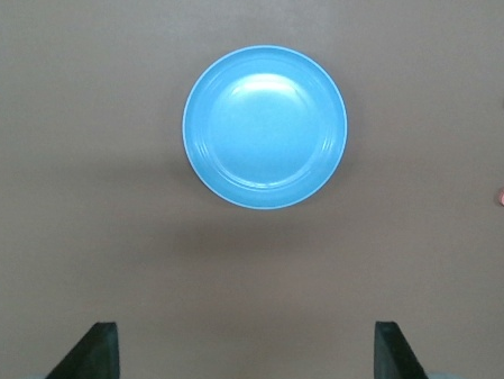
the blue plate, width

197 mm.

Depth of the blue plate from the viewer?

539 mm.

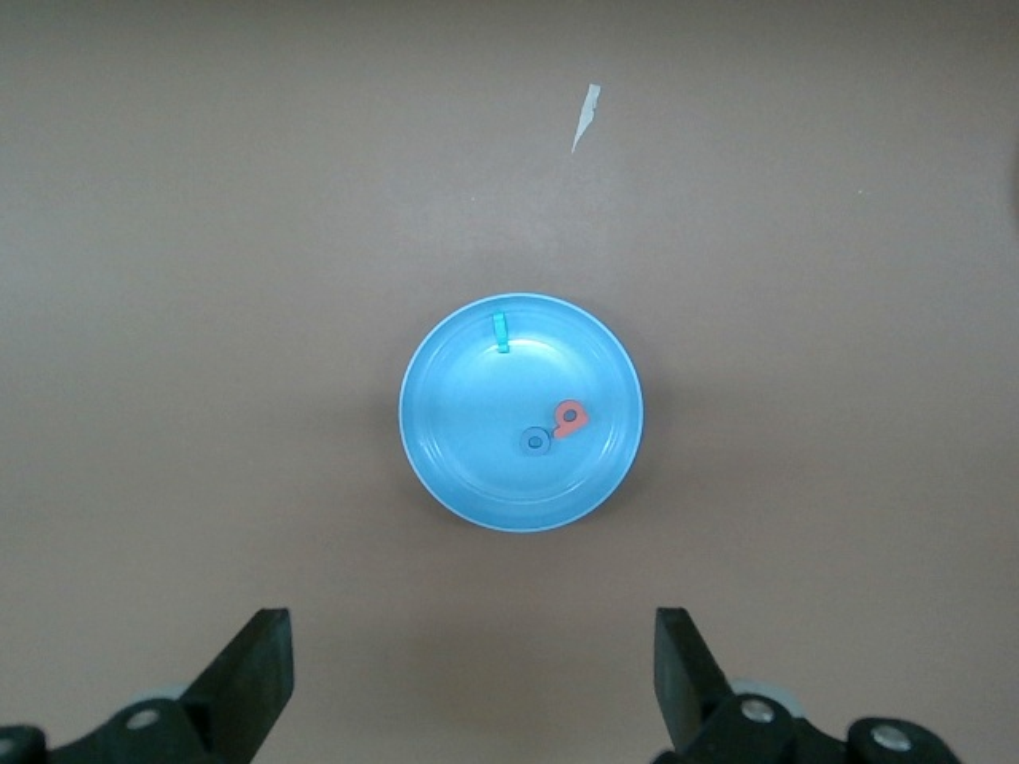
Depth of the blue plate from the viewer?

519 mm.

